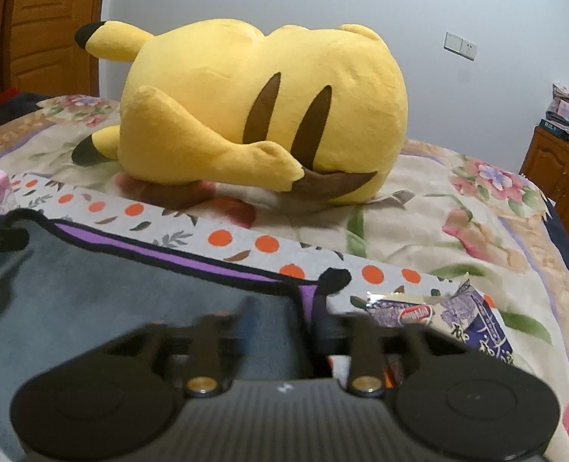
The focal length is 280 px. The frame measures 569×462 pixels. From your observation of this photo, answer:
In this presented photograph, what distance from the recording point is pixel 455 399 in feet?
0.14

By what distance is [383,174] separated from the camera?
1.018 ft

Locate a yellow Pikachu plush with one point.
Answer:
(262, 109)

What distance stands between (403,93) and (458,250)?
0.672 feet

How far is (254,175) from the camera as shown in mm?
265

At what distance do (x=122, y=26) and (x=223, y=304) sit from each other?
412mm

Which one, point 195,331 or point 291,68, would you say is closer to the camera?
point 195,331

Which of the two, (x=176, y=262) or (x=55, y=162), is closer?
(x=176, y=262)

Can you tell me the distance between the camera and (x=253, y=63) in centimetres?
27.8

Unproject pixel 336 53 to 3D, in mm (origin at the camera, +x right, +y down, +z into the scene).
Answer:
(54, -189, 253)

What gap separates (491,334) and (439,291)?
0.256 ft

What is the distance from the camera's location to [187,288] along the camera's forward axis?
0.18m

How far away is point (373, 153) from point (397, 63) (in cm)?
112.5

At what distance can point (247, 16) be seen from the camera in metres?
1.04

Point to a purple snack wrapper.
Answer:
(471, 321)

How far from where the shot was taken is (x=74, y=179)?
320 millimetres

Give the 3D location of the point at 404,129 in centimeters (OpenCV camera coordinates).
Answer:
(13.6, -11.6, 28.6)

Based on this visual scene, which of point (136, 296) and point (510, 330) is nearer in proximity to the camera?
point (136, 296)

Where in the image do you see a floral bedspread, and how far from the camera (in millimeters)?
(455, 231), 346 millimeters

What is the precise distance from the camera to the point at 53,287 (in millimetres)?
154
